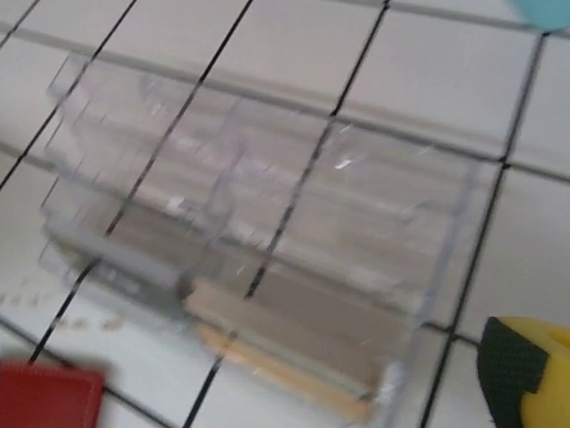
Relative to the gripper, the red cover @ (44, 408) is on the left.
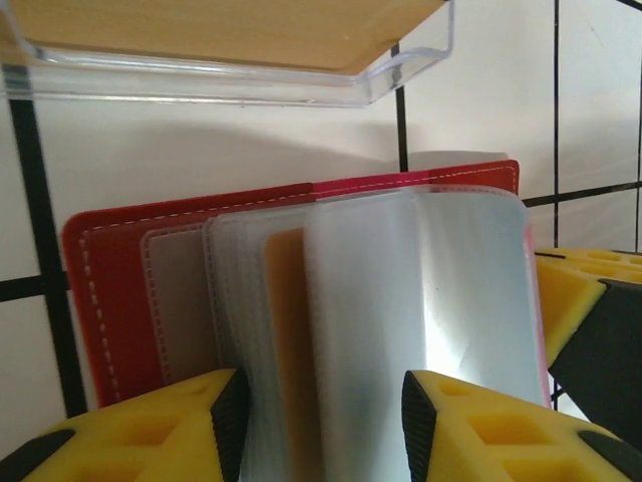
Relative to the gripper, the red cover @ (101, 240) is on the left.
